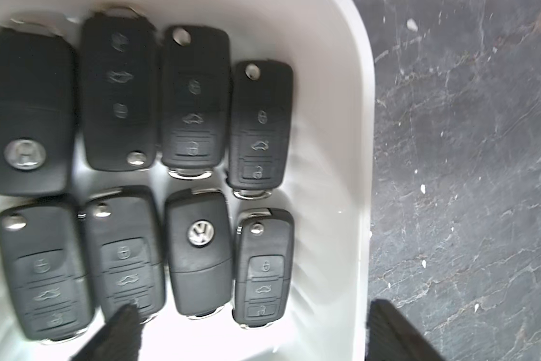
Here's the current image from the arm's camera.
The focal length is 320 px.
What size is the black car key at x=39, y=235 along its longest edge?
Answer:
0.063 meters.
How far from the camera would you say the black car key at x=39, y=235 is?
Answer:
0.137 meters.
